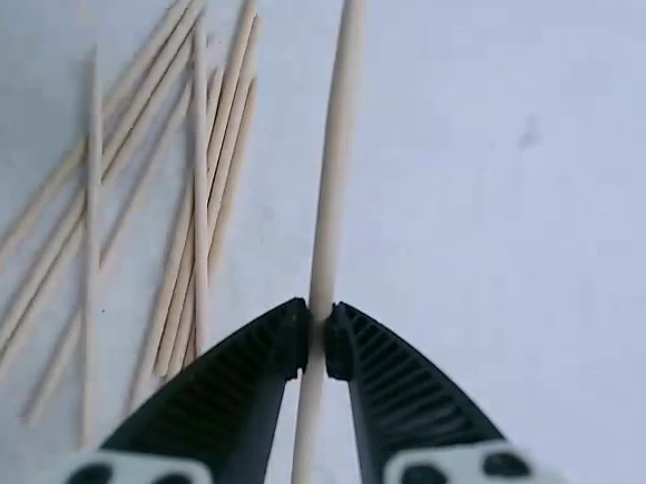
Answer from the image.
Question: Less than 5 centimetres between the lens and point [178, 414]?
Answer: No.

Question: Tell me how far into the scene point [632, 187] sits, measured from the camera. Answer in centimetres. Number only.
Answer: 32.4

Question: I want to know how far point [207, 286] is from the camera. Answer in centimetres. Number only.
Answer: 25.5

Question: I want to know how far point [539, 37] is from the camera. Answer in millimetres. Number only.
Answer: 307

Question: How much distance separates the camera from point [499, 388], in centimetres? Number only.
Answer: 29.9

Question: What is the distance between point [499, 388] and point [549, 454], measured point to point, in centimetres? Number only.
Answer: 5.3

